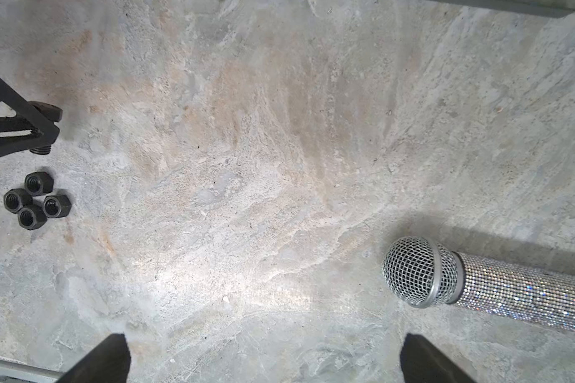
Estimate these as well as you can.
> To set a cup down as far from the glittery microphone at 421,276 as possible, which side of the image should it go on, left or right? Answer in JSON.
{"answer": "left"}
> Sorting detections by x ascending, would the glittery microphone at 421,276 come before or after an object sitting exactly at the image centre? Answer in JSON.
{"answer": "after"}
